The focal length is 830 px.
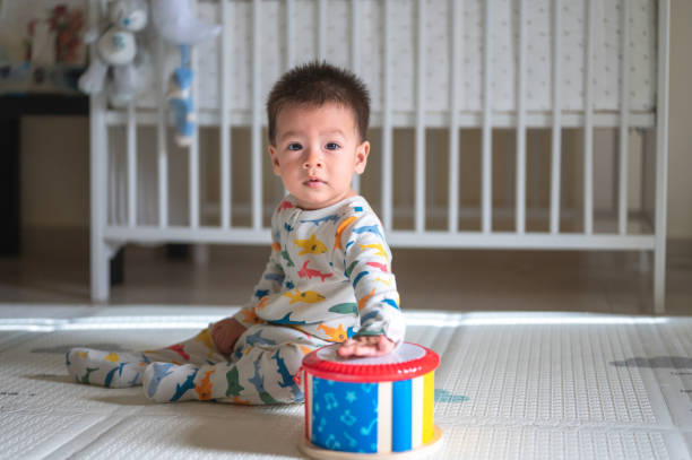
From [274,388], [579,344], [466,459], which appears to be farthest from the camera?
[579,344]

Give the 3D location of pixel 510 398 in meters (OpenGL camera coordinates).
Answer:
(0.21, -0.21, -1.04)

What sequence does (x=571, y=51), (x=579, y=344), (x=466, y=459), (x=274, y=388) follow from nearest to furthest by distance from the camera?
(x=466, y=459) → (x=274, y=388) → (x=579, y=344) → (x=571, y=51)

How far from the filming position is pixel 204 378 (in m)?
1.04

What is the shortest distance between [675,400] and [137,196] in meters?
1.50

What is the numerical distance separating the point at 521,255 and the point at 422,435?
1798 millimetres

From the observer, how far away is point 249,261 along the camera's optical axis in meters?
2.49

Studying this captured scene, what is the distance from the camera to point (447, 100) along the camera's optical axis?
1.76 meters

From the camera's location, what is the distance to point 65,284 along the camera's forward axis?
2.09 meters

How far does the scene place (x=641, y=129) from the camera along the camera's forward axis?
2.00m

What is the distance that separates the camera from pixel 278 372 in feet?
3.26

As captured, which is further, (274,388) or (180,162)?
(180,162)

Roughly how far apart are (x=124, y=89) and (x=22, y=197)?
53.4 inches

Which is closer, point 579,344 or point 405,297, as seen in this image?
point 579,344

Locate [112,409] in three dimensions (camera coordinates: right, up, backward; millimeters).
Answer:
(-284, -219, -1004)

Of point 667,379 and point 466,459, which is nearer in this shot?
point 466,459

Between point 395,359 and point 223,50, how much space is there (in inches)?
45.2

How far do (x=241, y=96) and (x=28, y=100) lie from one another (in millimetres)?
549

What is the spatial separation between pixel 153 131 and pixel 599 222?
1281 mm

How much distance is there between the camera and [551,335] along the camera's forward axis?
1416mm

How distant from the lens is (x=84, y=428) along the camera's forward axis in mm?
929

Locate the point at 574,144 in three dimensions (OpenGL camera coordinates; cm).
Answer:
(77, 29, -279)

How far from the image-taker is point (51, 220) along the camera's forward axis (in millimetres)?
2930
